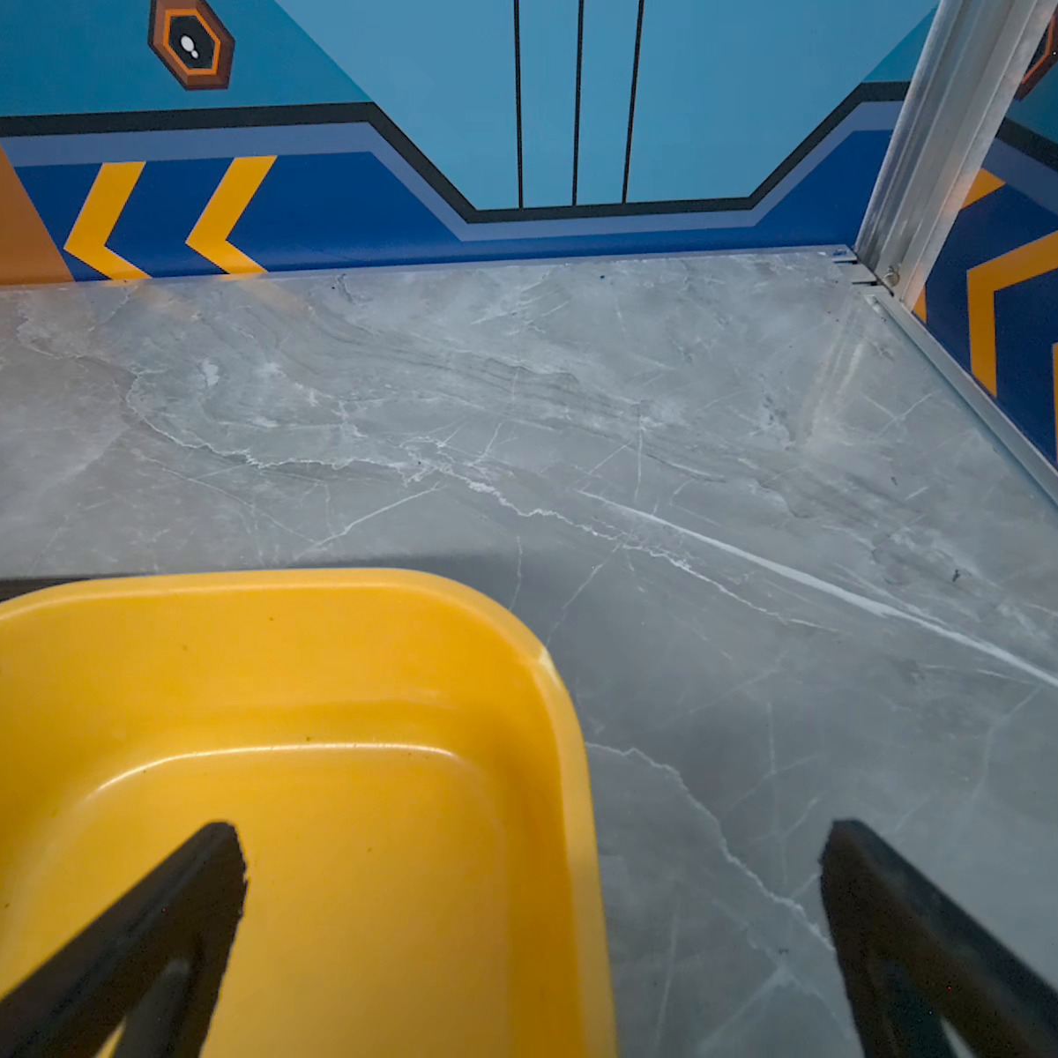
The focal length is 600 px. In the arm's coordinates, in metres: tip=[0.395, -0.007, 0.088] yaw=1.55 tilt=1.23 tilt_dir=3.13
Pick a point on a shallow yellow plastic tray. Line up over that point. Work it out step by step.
Shallow yellow plastic tray: at (346, 711)
Where the gripper would land: (528, 944)
Error right in the image ≈ -0.052 m
Error up in the image ≈ 0.052 m
Image right, in the arm's axes = (cos(yaw), sin(yaw)) = (cos(1.55), sin(1.55)) = (0.021, 1.000)
Image up, in the arm's axes = (-sin(yaw), cos(yaw)) = (-1.000, 0.021)
Move = error right * image right + error up * image up = -0.052 * (0.021, 1.000) + 0.052 * (-1.000, 0.021) = (-0.053, -0.051) m
New position = tip + move = (0.395, -0.007) + (-0.053, -0.051) = (0.342, -0.058) m
Length of the move = sqrt((-0.053)^2 + (-0.051)^2) = 0.074 m
Lined up already (within 0.02 m)? 0.074 >= 0.02, so no
